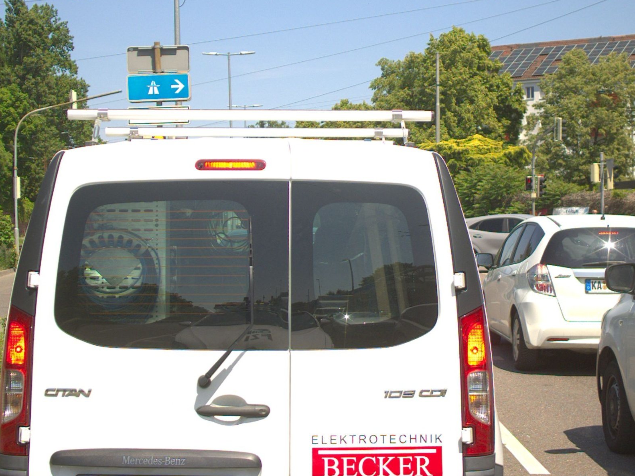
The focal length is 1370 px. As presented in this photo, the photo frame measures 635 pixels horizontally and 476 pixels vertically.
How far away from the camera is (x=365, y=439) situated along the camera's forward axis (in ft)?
14.5

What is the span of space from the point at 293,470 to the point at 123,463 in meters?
0.55

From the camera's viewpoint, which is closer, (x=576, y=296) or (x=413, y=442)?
(x=413, y=442)

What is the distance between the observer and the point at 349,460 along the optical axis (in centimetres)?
439

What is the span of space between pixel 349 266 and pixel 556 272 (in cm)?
793

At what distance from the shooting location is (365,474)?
4409mm

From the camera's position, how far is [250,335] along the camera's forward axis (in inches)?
173

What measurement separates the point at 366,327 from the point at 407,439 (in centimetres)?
74

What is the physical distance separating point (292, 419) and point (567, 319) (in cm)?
873

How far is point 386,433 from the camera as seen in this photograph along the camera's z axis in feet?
14.5

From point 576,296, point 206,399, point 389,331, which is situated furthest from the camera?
point 576,296

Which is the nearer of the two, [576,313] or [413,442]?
[413,442]

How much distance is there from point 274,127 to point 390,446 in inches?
44.1

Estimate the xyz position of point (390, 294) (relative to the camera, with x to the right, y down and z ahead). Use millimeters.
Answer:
(250, 194, 4703)

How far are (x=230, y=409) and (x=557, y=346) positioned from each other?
346 inches

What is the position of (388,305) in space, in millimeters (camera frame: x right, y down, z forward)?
(242, 230, 4694)

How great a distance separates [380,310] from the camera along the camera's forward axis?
187 inches

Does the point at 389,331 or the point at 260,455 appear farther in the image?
the point at 389,331

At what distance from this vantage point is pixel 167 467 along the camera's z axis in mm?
4352

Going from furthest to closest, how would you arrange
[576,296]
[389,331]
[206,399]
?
[576,296]
[389,331]
[206,399]

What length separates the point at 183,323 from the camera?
505cm

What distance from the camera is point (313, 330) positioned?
4413 millimetres

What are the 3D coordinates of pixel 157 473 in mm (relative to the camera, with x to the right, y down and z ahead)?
(-509, 742, 4359)
